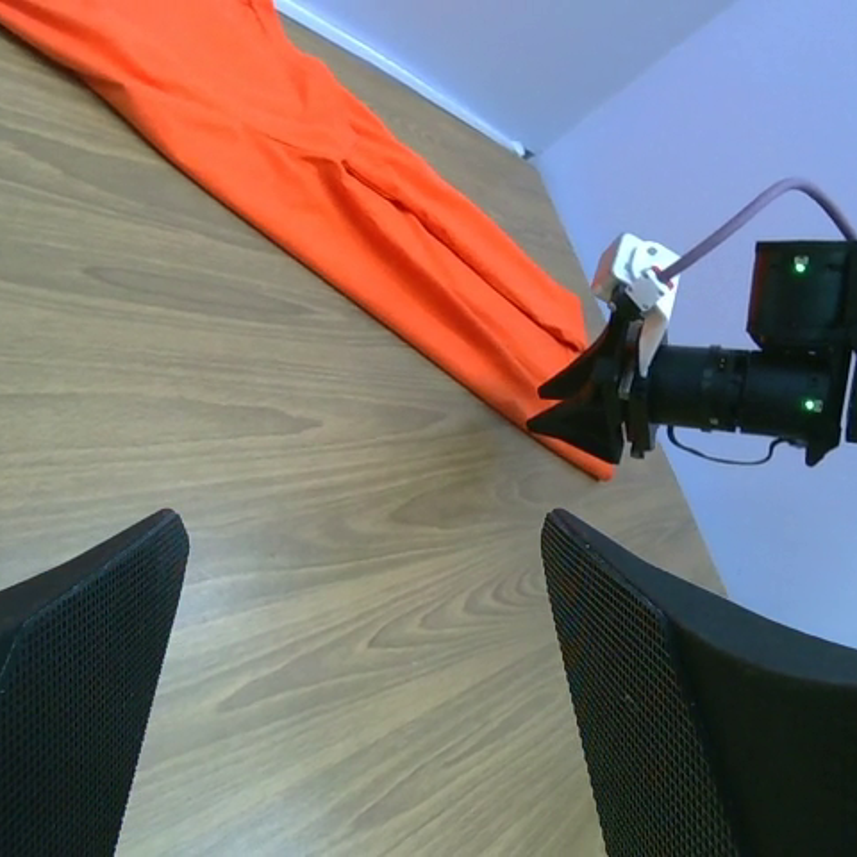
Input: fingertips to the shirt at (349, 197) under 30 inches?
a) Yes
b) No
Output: a) Yes
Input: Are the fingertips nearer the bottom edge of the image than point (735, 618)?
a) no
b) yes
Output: a) no
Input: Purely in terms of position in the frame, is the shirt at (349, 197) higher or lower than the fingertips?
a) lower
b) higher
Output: b) higher
